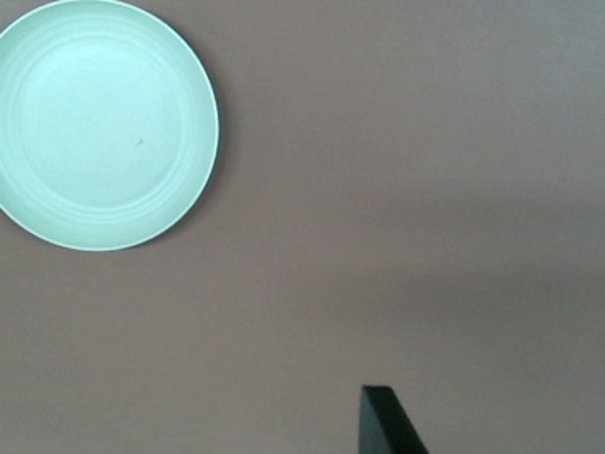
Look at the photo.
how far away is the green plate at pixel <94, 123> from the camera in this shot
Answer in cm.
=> approximately 54.7 centimetres
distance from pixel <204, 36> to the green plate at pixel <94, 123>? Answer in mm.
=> approximately 128 millimetres
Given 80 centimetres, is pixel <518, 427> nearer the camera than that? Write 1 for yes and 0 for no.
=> 1
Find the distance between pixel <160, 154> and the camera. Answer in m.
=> approximately 0.558 metres
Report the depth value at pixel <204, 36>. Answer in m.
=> approximately 0.543 metres
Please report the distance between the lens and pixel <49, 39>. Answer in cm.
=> approximately 52.2 centimetres
